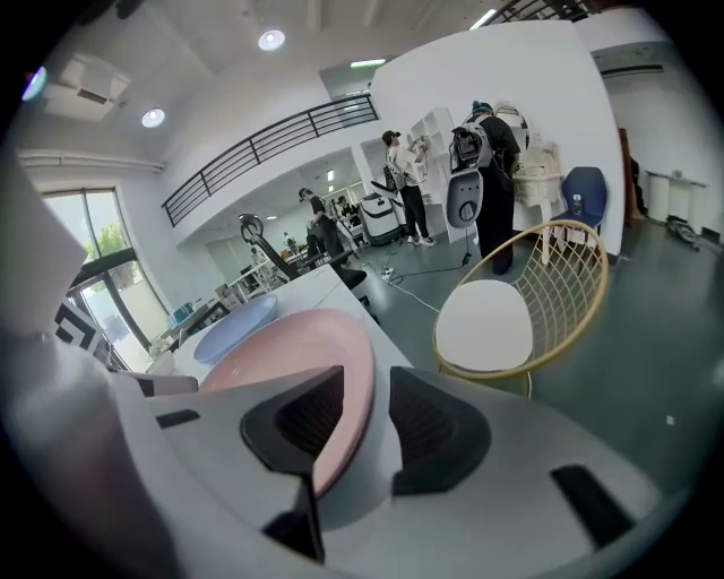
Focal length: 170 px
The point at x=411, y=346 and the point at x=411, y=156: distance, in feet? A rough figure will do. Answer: 8 feet
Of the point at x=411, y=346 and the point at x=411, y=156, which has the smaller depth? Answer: the point at x=411, y=346
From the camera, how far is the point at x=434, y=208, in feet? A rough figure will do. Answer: 9 feet
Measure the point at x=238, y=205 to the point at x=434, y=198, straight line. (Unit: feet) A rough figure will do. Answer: 15 feet
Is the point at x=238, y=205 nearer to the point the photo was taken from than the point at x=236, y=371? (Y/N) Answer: N
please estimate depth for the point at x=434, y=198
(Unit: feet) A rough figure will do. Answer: 7 feet
